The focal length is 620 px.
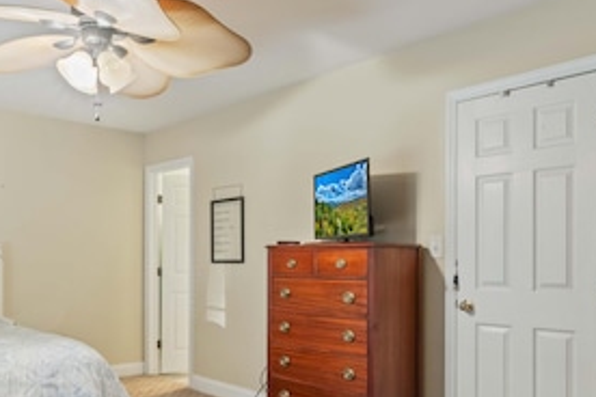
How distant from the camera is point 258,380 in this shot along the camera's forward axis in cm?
452

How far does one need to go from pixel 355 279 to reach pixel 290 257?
21.0 inches

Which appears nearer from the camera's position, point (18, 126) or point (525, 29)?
point (525, 29)

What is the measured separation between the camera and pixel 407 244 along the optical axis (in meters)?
3.50

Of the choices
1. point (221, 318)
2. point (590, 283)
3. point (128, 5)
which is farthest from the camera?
point (221, 318)

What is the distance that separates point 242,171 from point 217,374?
166 centimetres

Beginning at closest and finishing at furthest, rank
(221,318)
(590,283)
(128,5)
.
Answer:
(128,5) → (590,283) → (221,318)

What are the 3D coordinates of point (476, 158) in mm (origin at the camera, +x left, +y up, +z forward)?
(-916, 193, 3296)

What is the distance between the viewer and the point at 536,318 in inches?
118

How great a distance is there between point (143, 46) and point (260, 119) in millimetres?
2004

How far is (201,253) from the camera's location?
516cm

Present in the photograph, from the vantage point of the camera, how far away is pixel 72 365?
3.10 meters

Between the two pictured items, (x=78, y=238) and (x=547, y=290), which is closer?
(x=547, y=290)

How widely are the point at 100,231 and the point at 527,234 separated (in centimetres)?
386

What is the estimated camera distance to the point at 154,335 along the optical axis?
5763 millimetres

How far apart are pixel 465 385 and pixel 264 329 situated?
5.61ft

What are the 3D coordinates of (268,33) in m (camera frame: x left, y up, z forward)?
(0.17, 0.88, 3.44)

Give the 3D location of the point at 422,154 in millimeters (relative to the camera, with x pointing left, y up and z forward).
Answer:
(-694, 236, 3584)

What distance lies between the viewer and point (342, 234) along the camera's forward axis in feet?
11.9

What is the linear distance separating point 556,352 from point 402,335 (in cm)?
78

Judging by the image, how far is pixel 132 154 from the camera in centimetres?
583

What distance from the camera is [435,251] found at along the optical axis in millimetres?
3472

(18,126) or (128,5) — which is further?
(18,126)
